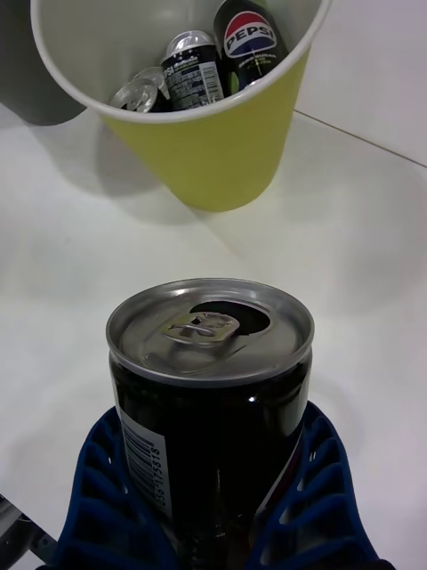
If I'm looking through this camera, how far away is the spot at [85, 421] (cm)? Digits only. 41.8
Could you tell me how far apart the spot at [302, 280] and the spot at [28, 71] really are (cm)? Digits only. 39.9
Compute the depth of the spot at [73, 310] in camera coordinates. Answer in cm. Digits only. 44.7
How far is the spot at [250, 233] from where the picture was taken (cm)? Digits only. 42.7
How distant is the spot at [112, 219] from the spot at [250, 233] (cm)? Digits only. 18.3
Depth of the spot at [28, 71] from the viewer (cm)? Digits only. 39.9
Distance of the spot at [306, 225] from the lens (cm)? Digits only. 41.7
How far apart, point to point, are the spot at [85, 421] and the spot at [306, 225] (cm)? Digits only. 35.4
